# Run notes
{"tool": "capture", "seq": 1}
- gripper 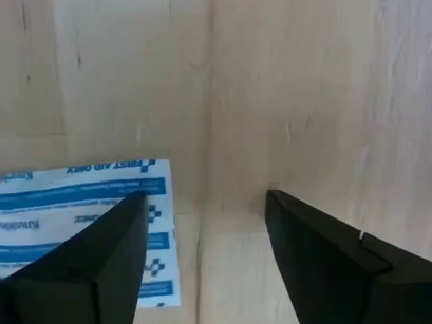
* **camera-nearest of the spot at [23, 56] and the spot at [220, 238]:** The spot at [23, 56].
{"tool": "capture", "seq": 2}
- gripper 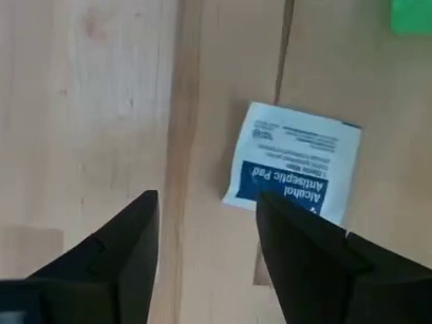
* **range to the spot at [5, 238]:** 15.0 cm.
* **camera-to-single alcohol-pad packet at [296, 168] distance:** 15.2 cm.
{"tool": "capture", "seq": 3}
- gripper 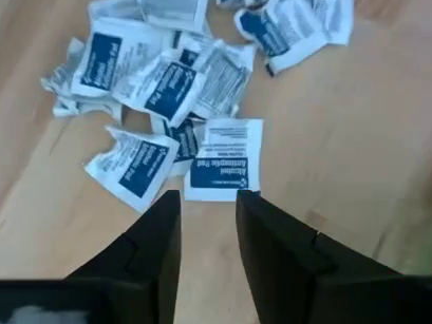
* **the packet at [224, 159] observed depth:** 22.1 cm.
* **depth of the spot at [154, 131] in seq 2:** 14.6 cm.
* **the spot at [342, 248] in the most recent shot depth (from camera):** 7.6 cm.
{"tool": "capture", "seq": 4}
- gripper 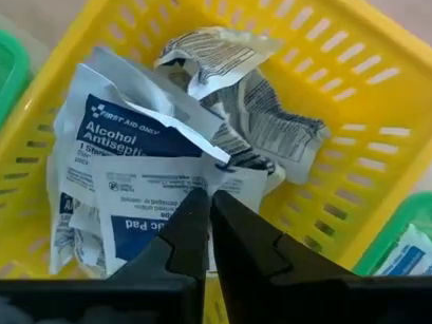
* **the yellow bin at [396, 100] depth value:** 12.9 cm.
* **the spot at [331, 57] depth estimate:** 13.3 cm.
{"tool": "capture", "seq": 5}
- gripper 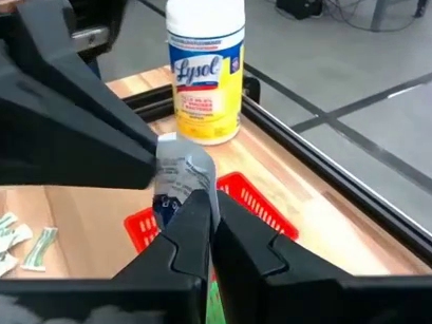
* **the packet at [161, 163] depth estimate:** 11.0 cm.
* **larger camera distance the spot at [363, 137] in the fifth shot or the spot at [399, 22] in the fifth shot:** The spot at [399, 22] in the fifth shot.
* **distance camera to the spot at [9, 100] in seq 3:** 24.0 cm.
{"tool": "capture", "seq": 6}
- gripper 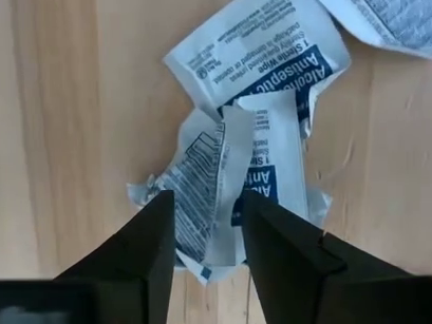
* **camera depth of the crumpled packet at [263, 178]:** 10.6 cm.
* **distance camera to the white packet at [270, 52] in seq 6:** 10.3 cm.
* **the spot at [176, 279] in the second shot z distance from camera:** 16.1 cm.
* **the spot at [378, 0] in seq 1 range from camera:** 9.8 cm.
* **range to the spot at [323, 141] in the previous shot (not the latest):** 199.4 cm.
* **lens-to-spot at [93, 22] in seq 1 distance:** 9.2 cm.
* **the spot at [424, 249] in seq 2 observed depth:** 16.7 cm.
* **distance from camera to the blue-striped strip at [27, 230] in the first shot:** 10.6 cm.
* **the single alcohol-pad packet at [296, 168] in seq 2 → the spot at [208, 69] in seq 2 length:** 5.6 cm.
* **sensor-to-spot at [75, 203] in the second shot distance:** 14.9 cm.
